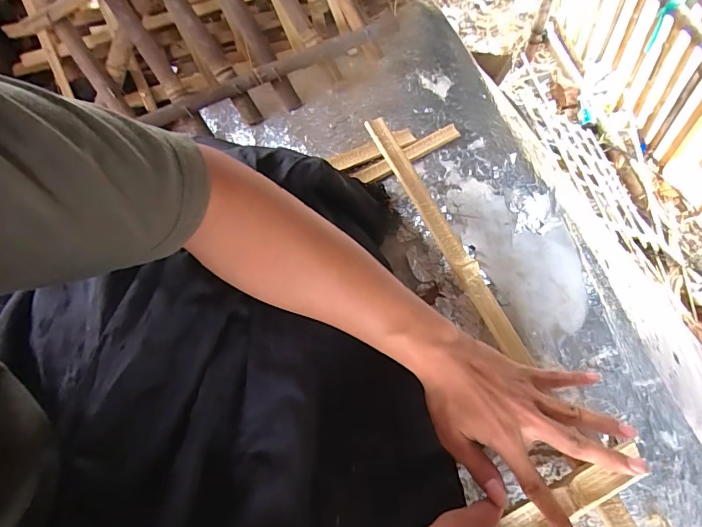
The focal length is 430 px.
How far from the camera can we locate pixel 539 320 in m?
0.505

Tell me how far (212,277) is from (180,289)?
2.5 cm

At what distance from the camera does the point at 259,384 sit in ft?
1.139

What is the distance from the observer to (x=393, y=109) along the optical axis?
2.206 ft

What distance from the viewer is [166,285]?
1.179 ft

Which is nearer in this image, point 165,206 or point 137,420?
point 165,206

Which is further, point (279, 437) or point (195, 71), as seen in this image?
point (195, 71)

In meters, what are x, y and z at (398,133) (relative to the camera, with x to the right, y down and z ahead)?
(0.074, -0.195, 0.637)

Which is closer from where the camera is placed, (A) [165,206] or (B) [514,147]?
(A) [165,206]

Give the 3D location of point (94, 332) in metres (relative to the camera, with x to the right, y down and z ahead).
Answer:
(-0.203, 0.055, 0.366)

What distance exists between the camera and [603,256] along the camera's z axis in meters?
0.650

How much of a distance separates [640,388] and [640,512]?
0.131m

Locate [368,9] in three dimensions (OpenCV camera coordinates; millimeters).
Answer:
(36, -478, 804)

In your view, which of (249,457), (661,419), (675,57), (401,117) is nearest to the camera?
(249,457)

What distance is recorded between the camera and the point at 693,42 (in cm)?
105.1

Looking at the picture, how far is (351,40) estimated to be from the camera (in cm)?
69.2

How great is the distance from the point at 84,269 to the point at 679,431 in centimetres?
60.3

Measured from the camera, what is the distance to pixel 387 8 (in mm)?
788

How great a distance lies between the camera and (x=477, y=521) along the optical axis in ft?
1.042

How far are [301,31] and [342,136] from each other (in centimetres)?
18.2

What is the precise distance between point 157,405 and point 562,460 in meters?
0.340

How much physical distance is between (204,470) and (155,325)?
0.116 meters

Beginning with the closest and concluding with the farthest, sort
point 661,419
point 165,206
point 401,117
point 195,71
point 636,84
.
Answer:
point 165,206 < point 661,419 < point 401,117 < point 195,71 < point 636,84
